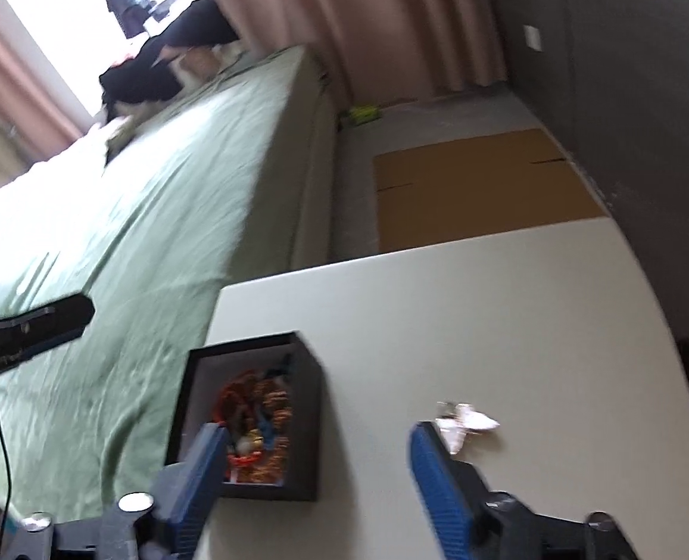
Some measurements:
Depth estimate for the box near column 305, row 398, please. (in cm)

24.5 centimeters

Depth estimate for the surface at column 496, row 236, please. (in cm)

32.6 centimeters

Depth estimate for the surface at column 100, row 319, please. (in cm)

47.3 centimeters

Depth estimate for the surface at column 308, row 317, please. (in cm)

33.6 centimeters

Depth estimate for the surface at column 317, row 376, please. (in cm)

27.8 centimeters

